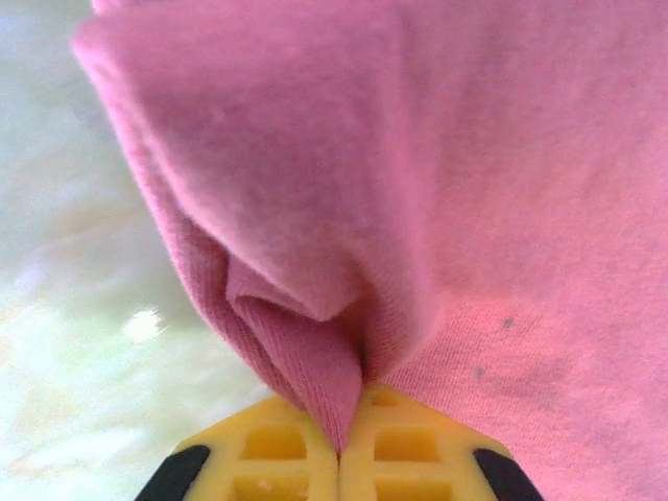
Input: Estimate the distance between the camera and pixel column 576, row 455.
Output: 5.0 in
Input: Which sits further from the lens, pixel column 405, row 314 or pixel column 531, row 430?
Output: pixel column 531, row 430
Input: At what distance from the camera does pixel column 446, row 271 appear?
Output: 4.0 in
Input: What is the Euclidean distance between pixel column 531, row 430 and pixel column 405, row 314?
Output: 2.5 in
Input: Let me know the depth of pixel column 125, row 265.
Output: 3.7 in
